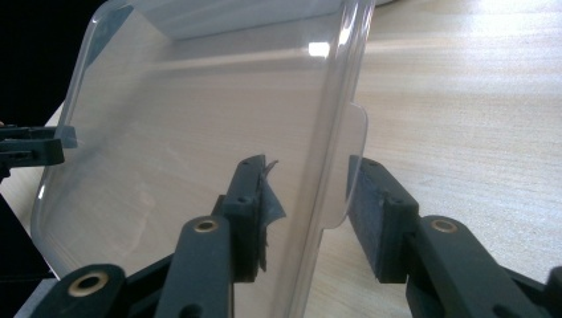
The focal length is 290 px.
From where the picture was taken, pixel (183, 196) is about 0.199 metres away.
Judging by eye, pixel (210, 69) is 0.261 metres from the camera.
The depth of pixel (106, 77) is 0.393 metres.
